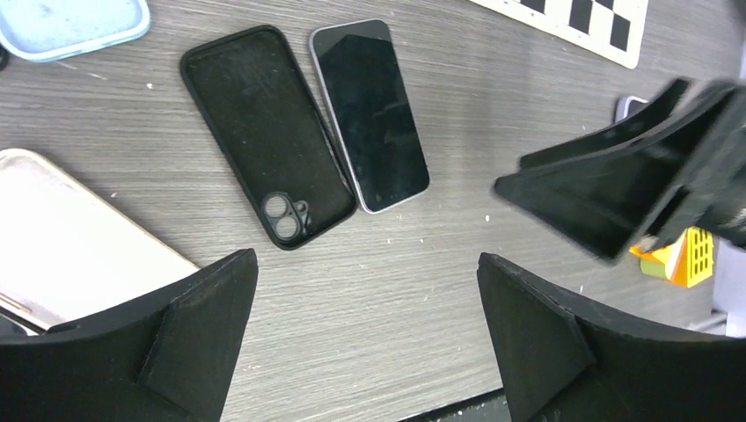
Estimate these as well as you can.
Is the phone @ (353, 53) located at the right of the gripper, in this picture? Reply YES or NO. NO.
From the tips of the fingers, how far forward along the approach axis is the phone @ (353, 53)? 20.3 centimeters from the fingertips.
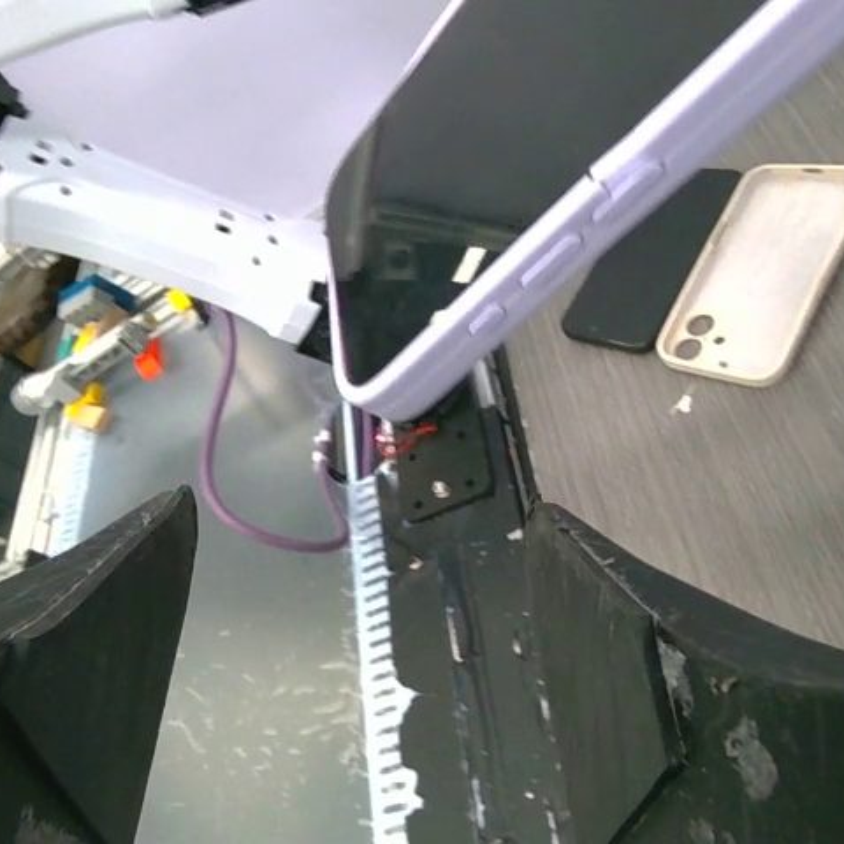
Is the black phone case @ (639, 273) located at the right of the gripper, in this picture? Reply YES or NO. YES.
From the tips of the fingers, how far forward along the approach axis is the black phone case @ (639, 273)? 32.0 centimeters from the fingertips.
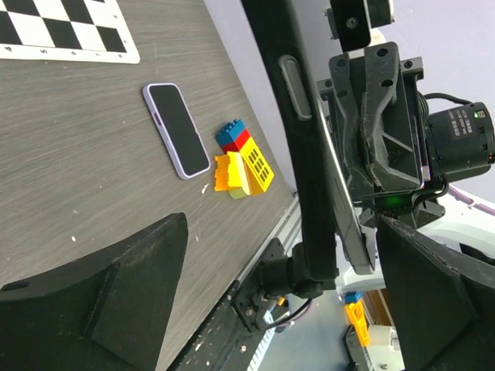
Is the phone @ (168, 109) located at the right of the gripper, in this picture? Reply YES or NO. NO.
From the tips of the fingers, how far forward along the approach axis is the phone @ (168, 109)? 34.4 centimeters from the fingertips.
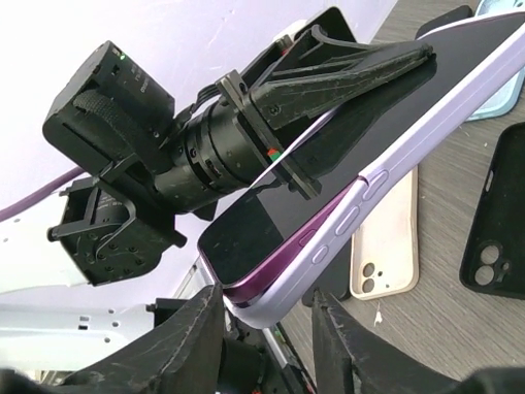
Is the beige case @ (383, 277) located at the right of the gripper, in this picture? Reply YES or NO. YES.
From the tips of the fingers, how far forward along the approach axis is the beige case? 17.5 centimeters from the fingertips.
